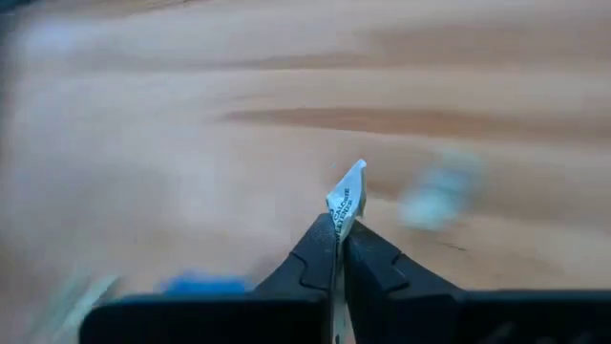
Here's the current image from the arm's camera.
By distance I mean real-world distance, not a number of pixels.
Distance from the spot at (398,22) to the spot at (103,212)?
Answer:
About 355 mm apart.
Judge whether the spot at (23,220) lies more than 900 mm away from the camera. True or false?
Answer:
False.
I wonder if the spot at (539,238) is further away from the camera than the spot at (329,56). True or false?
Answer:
False.
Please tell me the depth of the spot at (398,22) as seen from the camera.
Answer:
The spot at (398,22) sits about 223 mm away.
